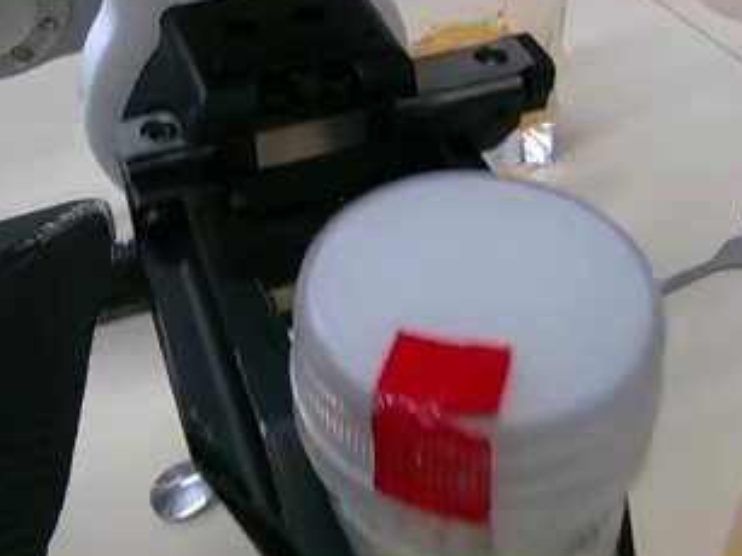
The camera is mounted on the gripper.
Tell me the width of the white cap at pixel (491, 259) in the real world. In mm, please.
36 mm

